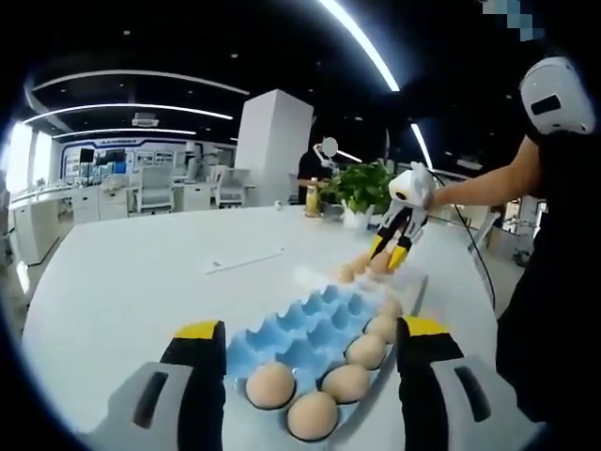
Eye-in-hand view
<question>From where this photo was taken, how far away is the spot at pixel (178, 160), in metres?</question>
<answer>4.04 metres</answer>
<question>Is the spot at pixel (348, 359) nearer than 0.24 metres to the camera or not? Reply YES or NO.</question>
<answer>YES</answer>
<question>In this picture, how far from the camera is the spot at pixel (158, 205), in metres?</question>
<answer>1.94 metres</answer>
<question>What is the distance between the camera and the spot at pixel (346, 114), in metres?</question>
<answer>3.77 metres</answer>
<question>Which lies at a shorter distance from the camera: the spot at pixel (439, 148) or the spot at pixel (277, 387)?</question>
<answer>the spot at pixel (277, 387)</answer>
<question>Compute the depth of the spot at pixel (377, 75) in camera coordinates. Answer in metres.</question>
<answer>2.25 metres</answer>
